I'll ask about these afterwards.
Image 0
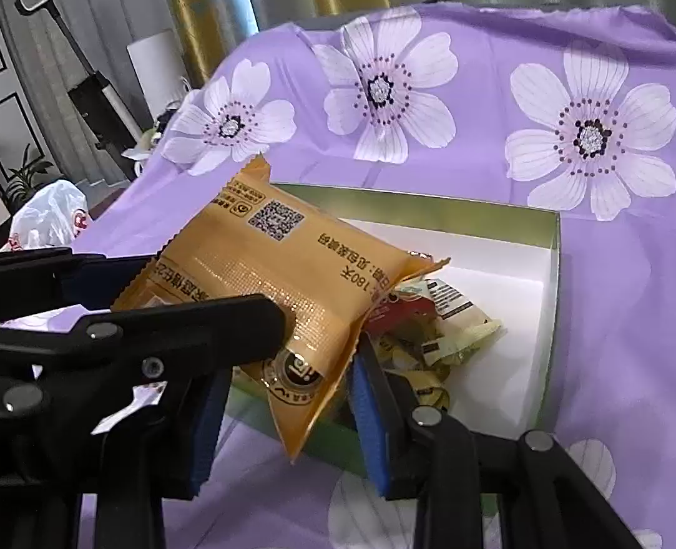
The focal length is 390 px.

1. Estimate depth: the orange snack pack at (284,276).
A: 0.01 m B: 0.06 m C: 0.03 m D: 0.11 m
D
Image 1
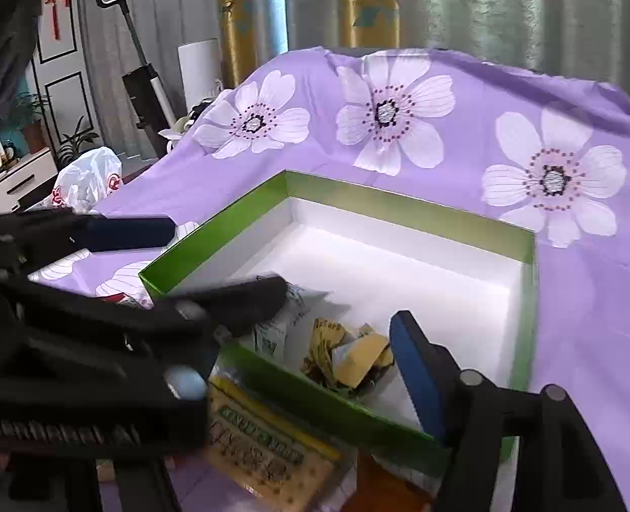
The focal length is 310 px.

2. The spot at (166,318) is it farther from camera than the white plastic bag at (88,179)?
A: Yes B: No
B
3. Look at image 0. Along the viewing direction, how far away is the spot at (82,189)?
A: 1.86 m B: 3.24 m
A
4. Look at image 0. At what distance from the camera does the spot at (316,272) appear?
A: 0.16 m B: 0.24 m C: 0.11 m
C
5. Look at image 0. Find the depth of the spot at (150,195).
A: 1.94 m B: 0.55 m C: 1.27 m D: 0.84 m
B
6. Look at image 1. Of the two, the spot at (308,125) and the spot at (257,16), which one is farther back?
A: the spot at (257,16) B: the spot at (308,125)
A
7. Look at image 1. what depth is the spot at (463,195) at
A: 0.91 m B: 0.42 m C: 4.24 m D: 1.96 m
B
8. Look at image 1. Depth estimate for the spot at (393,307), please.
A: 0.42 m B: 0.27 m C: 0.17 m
B
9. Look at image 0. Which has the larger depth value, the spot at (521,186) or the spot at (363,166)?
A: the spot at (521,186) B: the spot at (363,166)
B
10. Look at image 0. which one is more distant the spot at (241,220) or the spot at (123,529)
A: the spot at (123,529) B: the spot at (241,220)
B
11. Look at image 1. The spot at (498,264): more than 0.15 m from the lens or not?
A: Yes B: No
A
